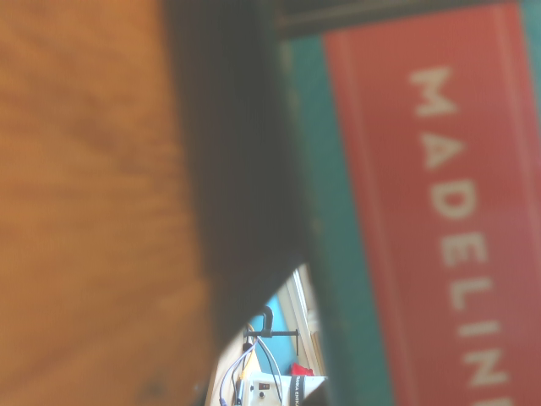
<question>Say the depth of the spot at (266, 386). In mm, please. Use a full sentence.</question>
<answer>The range from the camera to the spot at (266, 386) is 1302mm.</answer>
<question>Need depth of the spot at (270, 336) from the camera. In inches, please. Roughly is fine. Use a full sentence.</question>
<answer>The spot at (270, 336) appears at a camera distance of 51in.</answer>
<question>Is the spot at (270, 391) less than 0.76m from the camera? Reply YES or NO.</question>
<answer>NO.</answer>
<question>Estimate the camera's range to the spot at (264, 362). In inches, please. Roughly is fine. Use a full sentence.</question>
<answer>From the lens, the spot at (264, 362) is about 56in away.</answer>
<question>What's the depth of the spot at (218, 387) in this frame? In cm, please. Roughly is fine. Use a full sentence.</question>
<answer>In this image, the depth of the spot at (218, 387) is roughly 108cm.</answer>
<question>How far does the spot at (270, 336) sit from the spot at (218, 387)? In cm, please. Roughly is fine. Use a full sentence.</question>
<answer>The vector from the spot at (218, 387) to the spot at (270, 336) has a length of 25cm.</answer>
